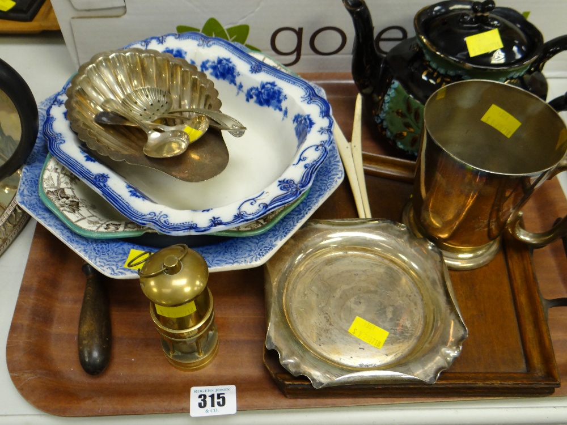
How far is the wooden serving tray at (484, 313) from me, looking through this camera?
About 0.635 m.
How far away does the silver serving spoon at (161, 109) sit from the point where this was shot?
About 0.710 m.
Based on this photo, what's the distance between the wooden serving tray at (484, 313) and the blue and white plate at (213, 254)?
About 0.249 m.
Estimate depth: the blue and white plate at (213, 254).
About 0.602 m.
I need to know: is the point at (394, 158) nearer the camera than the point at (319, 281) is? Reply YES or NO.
NO.
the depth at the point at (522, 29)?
About 0.656 m.
